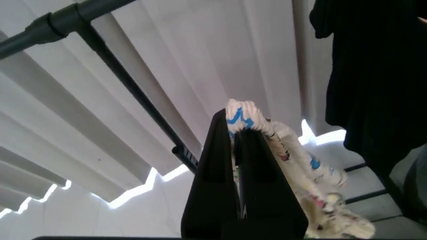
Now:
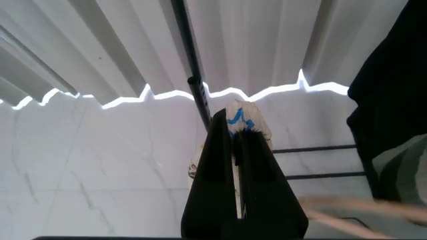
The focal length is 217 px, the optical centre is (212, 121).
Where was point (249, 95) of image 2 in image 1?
hidden
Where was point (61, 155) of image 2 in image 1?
out of view
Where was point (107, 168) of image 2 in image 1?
out of view
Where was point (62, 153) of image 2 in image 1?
out of view
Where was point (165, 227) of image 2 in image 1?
out of view
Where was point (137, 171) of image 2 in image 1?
out of view
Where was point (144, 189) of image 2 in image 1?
out of view
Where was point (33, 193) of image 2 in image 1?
out of view
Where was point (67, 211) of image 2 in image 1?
out of view
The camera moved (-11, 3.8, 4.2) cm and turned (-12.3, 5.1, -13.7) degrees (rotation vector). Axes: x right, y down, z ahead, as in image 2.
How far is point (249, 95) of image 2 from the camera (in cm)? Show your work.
In image 1: hidden, so can't triangulate
Depth by eye ≈ 131.2 cm
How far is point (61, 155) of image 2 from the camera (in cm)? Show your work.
In image 1: out of view, so can't triangulate
Depth by eye ≈ 126.5 cm
